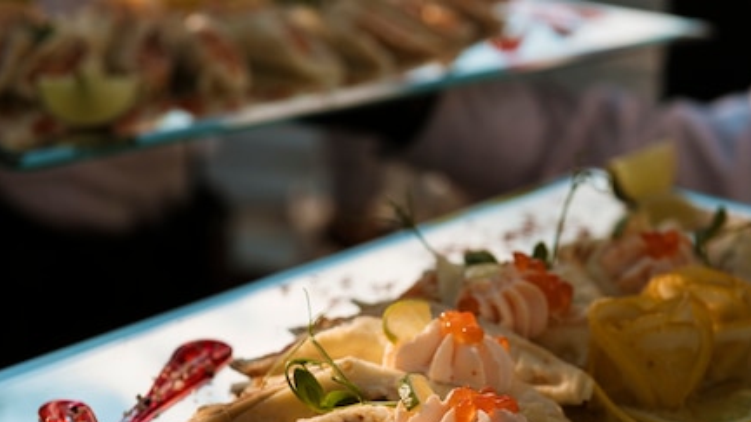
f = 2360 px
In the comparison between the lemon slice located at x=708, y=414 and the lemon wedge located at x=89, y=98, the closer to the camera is the lemon slice.
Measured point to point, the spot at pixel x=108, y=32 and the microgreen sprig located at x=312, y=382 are 497 mm apart.
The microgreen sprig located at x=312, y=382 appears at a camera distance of 760 mm.
